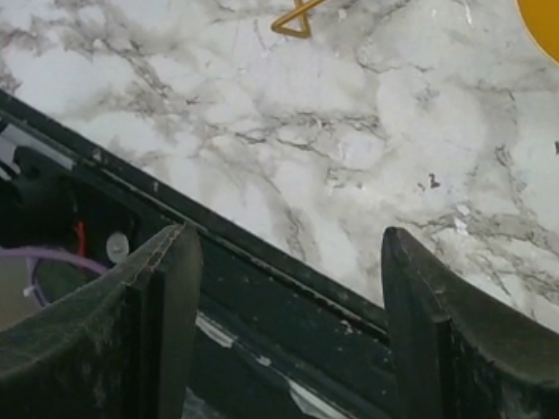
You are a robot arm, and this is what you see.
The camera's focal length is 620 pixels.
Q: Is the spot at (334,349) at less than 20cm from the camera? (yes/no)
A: No.
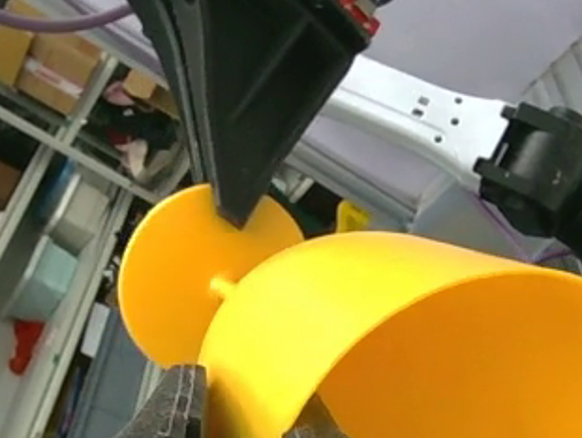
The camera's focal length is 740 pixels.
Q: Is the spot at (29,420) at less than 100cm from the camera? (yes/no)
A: No.
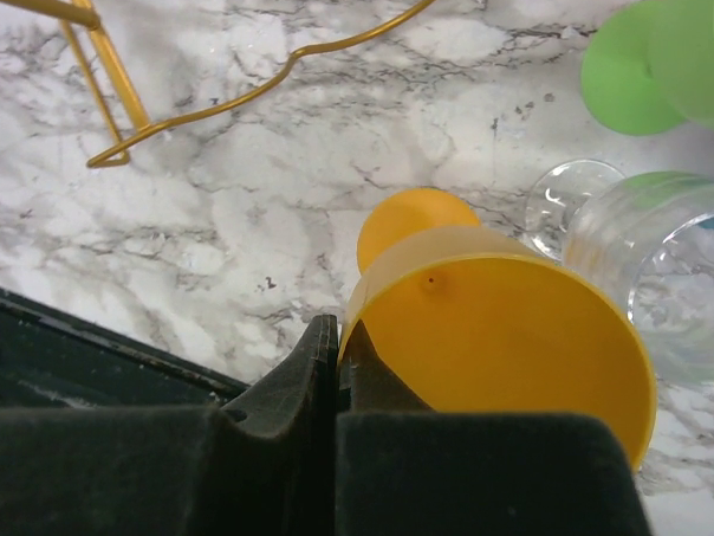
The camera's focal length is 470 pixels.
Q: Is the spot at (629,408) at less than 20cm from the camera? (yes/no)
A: Yes.
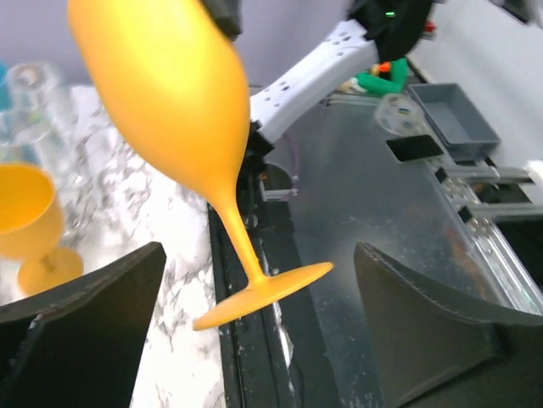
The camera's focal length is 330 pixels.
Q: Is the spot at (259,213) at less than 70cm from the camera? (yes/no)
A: Yes.
